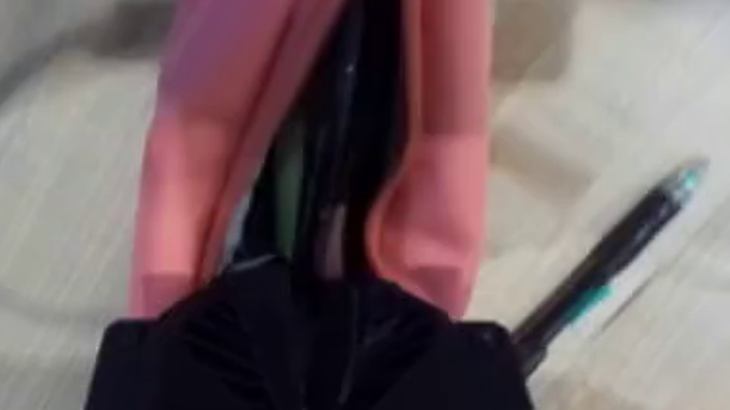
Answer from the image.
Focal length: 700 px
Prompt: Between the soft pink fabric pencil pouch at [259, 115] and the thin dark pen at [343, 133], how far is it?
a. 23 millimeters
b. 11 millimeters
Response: a

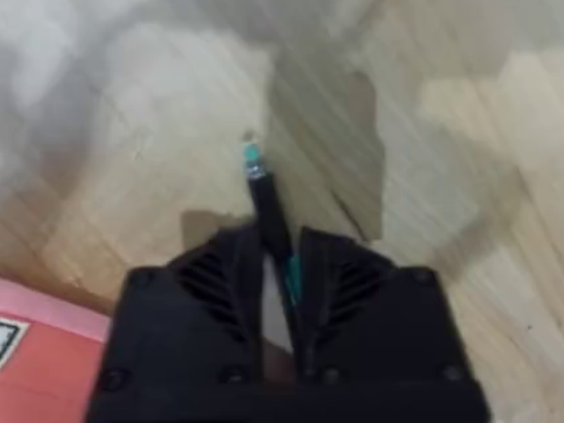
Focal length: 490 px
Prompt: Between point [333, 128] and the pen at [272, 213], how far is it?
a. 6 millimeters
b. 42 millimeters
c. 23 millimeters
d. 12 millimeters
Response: b

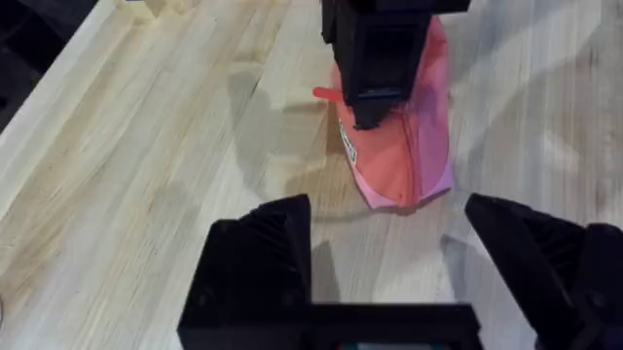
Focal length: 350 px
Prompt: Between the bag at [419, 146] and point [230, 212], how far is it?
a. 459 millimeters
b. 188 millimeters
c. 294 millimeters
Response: b

